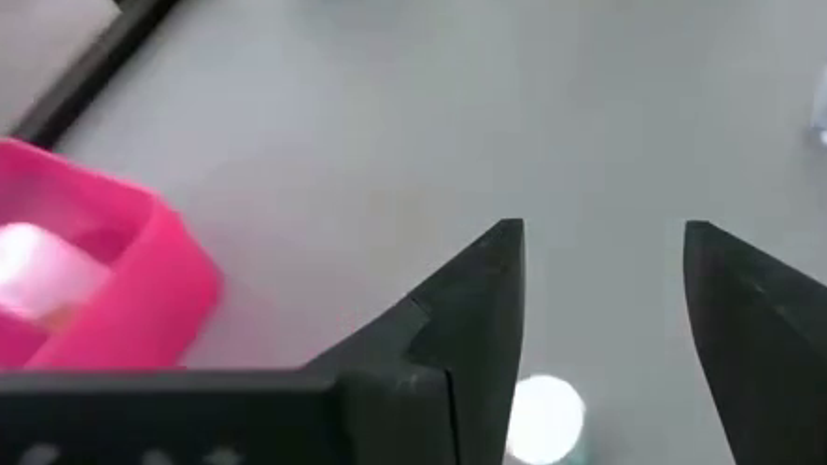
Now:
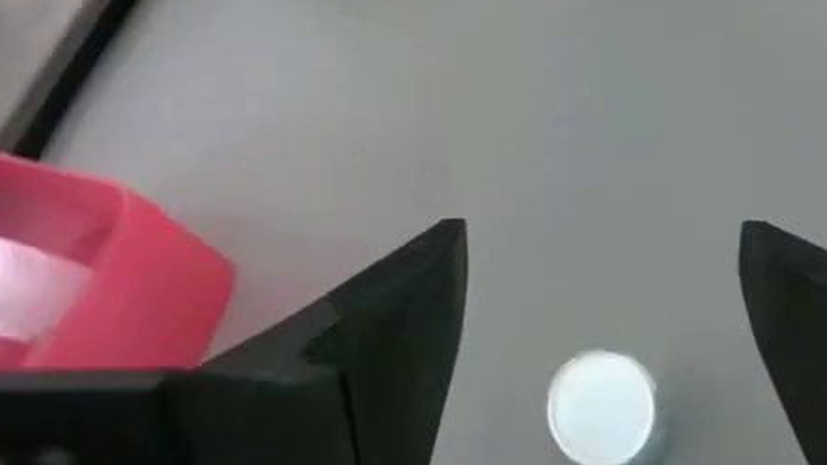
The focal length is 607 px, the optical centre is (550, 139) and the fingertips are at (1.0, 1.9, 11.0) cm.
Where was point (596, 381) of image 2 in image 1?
[539, 399]
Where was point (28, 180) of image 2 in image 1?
[61, 177]
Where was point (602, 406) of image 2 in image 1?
[541, 419]
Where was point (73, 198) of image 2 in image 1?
[98, 200]
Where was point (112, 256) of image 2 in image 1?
[133, 259]
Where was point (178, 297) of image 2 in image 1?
[180, 301]
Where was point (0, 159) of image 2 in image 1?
[38, 154]
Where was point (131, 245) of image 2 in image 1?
[151, 250]
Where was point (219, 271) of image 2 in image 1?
[214, 282]
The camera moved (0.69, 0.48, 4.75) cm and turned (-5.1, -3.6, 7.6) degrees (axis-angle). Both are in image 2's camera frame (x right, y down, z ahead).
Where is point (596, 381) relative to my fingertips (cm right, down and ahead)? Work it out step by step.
Same point in image 1: (539, 399)
Lens distortion: small
Without the rotation = (539, 399) rotated by (5.1, 3.6, -7.6) degrees = (607, 335)
Parallax in y = 335 − 381 = -46 px
Pixels from centre = 335 − 139 = 196 px
Depth = (focal length × move down − pixels from centre × move ahead) / parallax = (607 × 0.48 − 196 × 4.75) / (-46) = (291.36 − 931) / (-46) = -639.64 / (-46) = 13.9 cm
Right of the camera = (x − centre x) × depth / focal length = (596 − 550) × 13.9 / 607 = 1.1 cm
Down from the camera = (y − centre y) × depth / focal length = (381 − 139) × 13.9 / 607 = 5.5 cm
Offset = (right, down, depth) − fingertips = (1.1, 5.5, 13.9) − (1.0, 1.9, 11.0) = (0.1, 3.6, 2.9) cm
If I closed now, would that point be between the fingertips? no
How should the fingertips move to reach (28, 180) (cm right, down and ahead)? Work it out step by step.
Same point in image 1: (61, 177)
Lens distortion: small
Without the rotation = (61, 177) rotated by (5.1, 3.6, -7.6) degrees = (129, 181)
Parallax in x = 129 − 28 = 101 px
Pixels from centre = 129 − 550 = -421 px
Depth = (focal length × move right − pixels from centre × move ahead) / parallax = (607 × 0.69 − (-421) × 4.75) / 101 = (418.83 − (-1999.75)) / 101 = 2418.58 / 101 = 23.9 cm
Right of the camera ≈ -20.9 cm
Down from the camera ≈ 1.6 cm
Offset = (right, down, depth) − fingertips = (-20.9, 1.6, 23.9) − (1.0, 1.9, 11.0) = (-21.9, -0.3, 12.9) cm
If I closed now, would that point be between the fingertips? no
